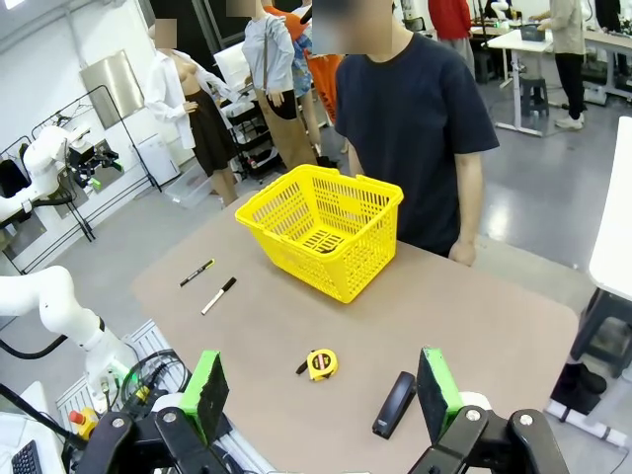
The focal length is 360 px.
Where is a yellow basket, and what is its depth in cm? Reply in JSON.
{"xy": [323, 229], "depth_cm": 103.0}
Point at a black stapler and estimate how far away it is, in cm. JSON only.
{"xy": [395, 403], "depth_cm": 55.0}
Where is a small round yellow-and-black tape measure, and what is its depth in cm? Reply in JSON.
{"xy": [319, 362], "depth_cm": 68.5}
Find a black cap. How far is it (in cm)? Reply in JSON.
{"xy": [230, 283], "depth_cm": 97.4}
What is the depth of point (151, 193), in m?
4.094
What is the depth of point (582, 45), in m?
2.123
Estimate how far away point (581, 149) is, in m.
2.504
